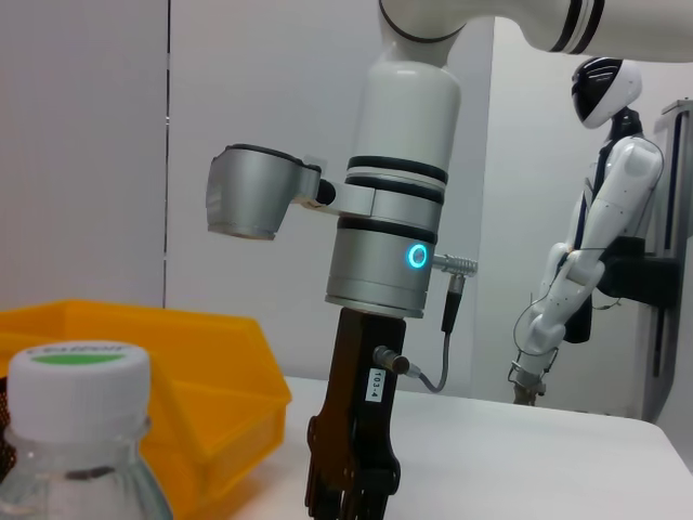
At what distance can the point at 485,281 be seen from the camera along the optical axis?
250.1cm

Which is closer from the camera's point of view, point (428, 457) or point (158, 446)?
point (158, 446)

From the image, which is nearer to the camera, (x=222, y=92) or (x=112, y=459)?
(x=112, y=459)

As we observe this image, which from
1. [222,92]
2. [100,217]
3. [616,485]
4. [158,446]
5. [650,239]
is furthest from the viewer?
[650,239]

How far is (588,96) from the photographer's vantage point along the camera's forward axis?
72.41 inches

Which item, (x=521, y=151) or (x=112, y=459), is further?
(x=521, y=151)

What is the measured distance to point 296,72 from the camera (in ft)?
2.583

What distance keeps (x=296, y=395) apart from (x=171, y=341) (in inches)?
8.52

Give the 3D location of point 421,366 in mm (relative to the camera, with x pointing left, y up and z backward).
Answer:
(-98, -123, -785)

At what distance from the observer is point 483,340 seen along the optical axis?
2.522 meters

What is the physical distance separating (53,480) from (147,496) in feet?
0.080

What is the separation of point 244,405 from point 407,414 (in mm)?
220

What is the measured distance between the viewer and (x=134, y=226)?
0.768 metres

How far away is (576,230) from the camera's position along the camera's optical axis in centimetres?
194.8

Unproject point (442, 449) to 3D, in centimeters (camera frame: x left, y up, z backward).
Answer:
(-9.1, -16.4, -58.5)

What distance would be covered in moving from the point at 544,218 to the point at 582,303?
0.720 meters

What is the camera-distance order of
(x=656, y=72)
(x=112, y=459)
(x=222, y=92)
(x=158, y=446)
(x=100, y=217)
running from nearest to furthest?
(x=112, y=459) → (x=158, y=446) → (x=100, y=217) → (x=222, y=92) → (x=656, y=72)

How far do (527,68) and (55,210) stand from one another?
6.950 feet

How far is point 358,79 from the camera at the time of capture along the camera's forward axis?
2.541 feet

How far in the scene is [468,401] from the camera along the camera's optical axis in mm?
727

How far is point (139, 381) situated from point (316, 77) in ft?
2.207

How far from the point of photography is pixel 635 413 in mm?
1919

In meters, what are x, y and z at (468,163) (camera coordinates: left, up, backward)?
(-0.148, 0.115, -0.757)
